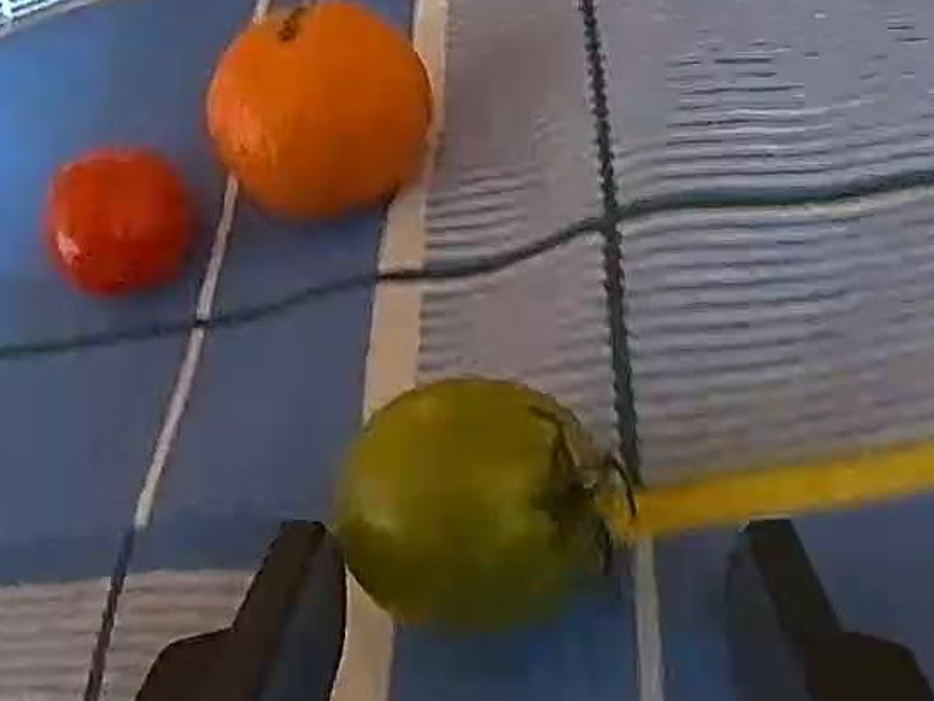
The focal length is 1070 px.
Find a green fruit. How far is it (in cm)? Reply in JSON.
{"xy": [473, 494], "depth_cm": 11.5}
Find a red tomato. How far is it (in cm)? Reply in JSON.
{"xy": [119, 214], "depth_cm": 18.2}
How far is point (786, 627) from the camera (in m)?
0.092
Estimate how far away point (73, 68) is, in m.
0.238
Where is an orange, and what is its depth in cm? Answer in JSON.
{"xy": [320, 97], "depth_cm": 17.2}
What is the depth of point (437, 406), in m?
0.123
